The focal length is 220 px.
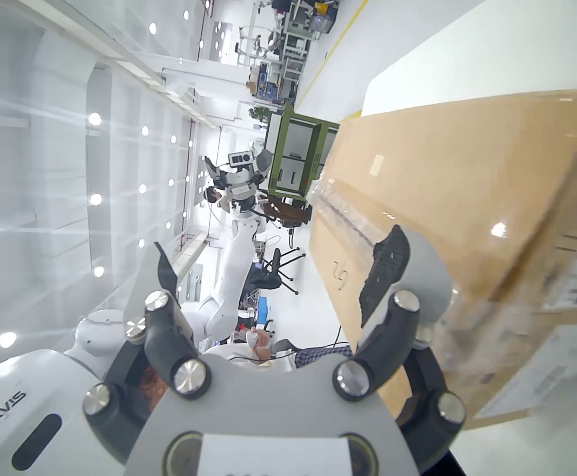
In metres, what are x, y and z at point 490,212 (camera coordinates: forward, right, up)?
(0.100, 0.105, 0.010)

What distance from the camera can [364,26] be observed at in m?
2.216

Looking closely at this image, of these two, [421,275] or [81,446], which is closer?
[421,275]

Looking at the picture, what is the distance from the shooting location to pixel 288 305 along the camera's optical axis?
3.439 m

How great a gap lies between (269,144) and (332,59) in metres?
2.467

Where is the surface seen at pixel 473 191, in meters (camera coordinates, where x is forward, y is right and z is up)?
(0.111, 0.106, 0.022)

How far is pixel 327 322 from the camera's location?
2.126m

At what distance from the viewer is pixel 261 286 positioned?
10.306 feet

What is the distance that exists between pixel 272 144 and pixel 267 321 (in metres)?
3.610

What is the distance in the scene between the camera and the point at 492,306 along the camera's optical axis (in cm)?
9.5

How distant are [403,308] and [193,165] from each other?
7146mm

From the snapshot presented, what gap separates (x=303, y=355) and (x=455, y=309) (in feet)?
3.076

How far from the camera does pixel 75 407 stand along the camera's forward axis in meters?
0.269

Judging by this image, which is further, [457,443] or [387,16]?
[387,16]

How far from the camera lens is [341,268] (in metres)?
0.273

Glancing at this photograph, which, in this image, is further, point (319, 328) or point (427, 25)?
point (319, 328)

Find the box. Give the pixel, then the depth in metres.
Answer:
[451,180], 0.126 metres

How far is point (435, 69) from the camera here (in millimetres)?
347
